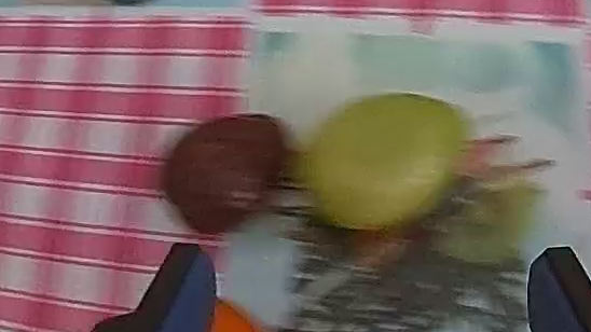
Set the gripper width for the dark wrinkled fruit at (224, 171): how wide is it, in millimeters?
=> 38
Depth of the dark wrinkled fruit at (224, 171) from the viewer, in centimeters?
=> 17.8
